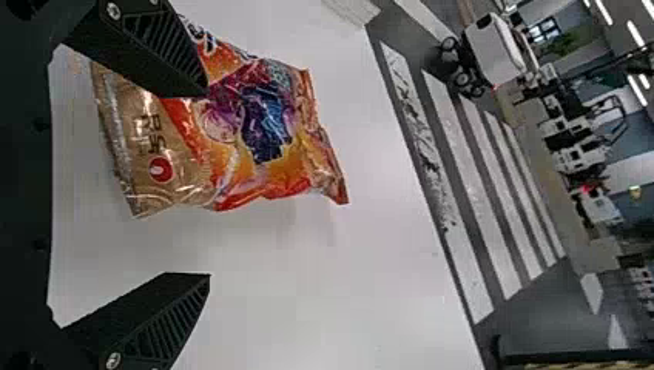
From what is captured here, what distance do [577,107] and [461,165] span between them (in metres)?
7.364

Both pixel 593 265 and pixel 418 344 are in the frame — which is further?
pixel 593 265

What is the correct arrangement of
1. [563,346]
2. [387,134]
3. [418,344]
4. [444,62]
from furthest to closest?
[444,62]
[563,346]
[387,134]
[418,344]

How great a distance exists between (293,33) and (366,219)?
0.276 m

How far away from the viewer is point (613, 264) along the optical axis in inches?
202.19

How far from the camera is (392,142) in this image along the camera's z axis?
55.3 cm

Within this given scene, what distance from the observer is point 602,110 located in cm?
930.0

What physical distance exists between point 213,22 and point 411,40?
11.388ft

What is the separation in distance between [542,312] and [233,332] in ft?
12.822

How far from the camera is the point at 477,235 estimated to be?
109.76 inches

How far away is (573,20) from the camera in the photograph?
11.970m

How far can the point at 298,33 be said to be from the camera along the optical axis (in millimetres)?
474

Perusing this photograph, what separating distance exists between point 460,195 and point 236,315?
9.253ft

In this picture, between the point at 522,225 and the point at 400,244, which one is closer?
the point at 400,244

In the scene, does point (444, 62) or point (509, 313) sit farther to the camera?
point (444, 62)

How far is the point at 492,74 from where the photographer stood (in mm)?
3915

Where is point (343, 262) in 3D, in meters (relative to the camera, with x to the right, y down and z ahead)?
(0.012, 0.087, 0.365)

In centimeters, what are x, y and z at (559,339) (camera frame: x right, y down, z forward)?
(232.2, 160.4, 339.7)

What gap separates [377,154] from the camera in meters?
0.505

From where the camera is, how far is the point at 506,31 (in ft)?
12.725

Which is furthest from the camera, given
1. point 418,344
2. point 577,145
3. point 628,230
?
point 628,230

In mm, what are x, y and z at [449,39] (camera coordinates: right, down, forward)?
(1461, -1800, 4151)

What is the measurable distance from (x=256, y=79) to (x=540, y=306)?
156.94 inches
